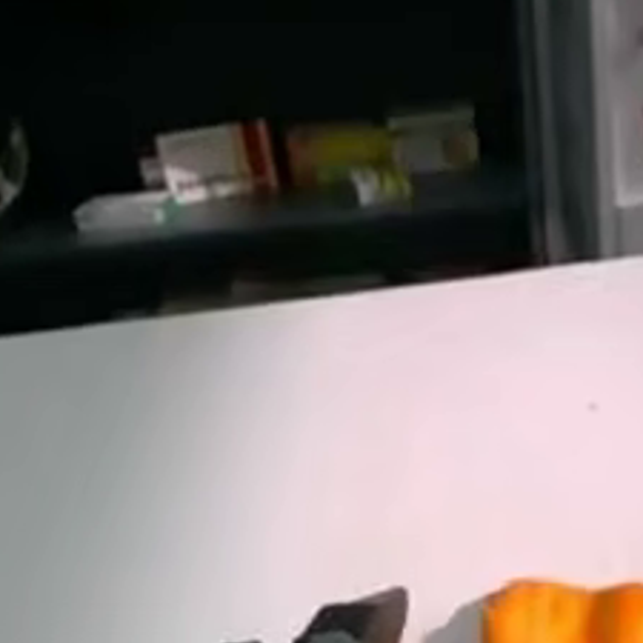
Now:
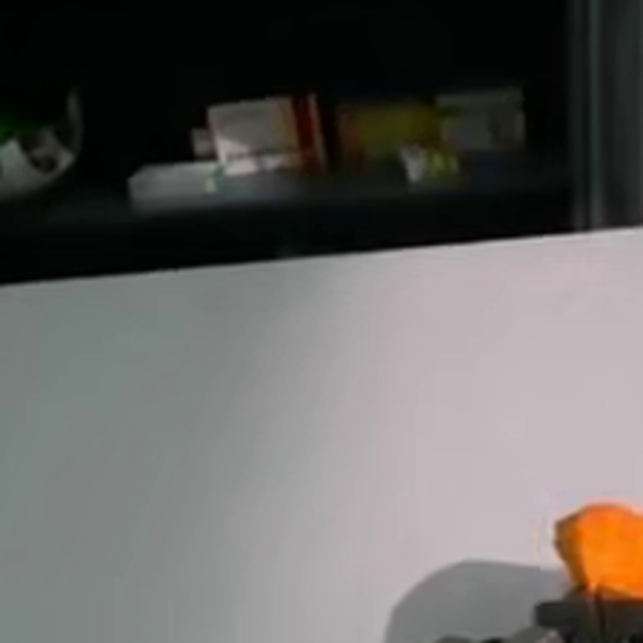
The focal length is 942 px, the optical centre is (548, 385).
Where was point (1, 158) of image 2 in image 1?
out of view
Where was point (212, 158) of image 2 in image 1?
[162, 187]
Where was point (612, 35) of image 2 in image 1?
[562, 52]
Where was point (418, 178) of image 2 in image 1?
[370, 201]
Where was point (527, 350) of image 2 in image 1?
[426, 407]
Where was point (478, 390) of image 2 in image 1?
[371, 455]
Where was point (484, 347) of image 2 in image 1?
[382, 405]
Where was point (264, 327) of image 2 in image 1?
[154, 389]
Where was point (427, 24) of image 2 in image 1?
[376, 45]
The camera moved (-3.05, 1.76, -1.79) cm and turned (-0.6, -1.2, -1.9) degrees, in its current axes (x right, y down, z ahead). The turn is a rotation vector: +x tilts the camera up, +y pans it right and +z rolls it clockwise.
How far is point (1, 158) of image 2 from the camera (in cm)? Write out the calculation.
In image 1: out of view, so can't triangulate
Depth ~ 138.4 cm
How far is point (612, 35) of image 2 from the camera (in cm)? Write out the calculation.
In image 1: (562, 52)
Lens distortion: small
Without the rotation = (562, 52) rotated by (0.6, 1.2, 1.9) degrees = (593, 42)
Disparity in x = 593 - 612 = -19 px
Pixels from centre = 593 - 548 = 45 px
Depth = (focal length * move right - pixels from centre * move ahead) / disparity = (942 * (-3.05) - 45 * (-1.79)) / (-19) = (-2873.1 - (-80.55)) / (-19) = -2792.55 / (-19) = 147.0 cm
